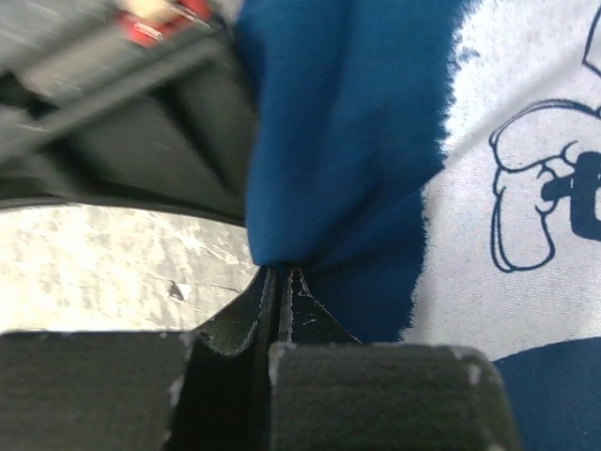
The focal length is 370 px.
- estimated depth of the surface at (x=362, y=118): 0.14 meters
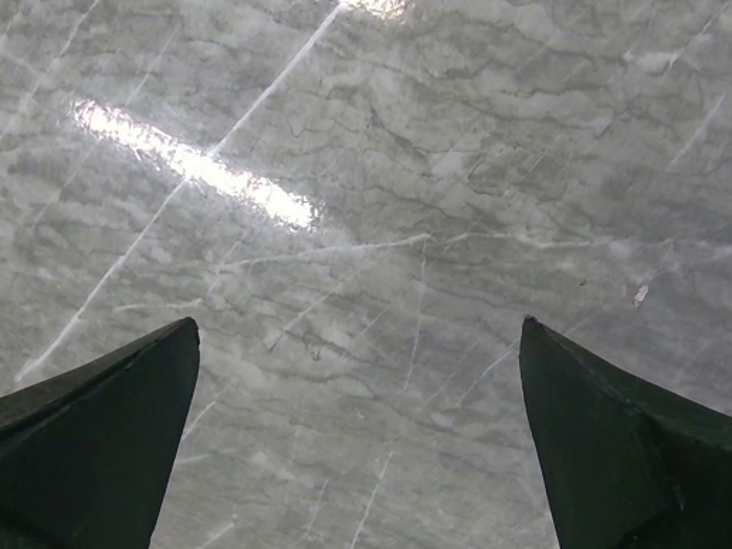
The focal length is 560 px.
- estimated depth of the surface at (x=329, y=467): 0.26 meters
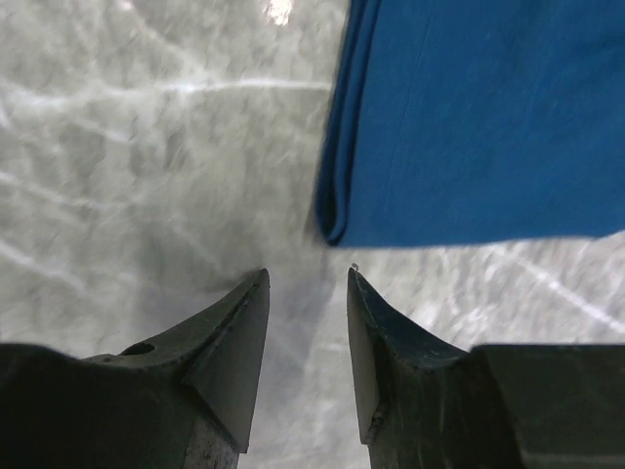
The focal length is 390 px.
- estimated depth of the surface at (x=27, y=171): 0.11 meters
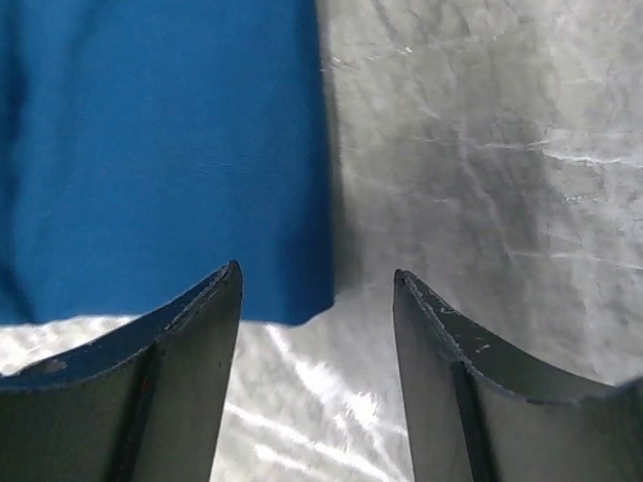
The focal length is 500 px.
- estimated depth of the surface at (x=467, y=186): 0.16 meters
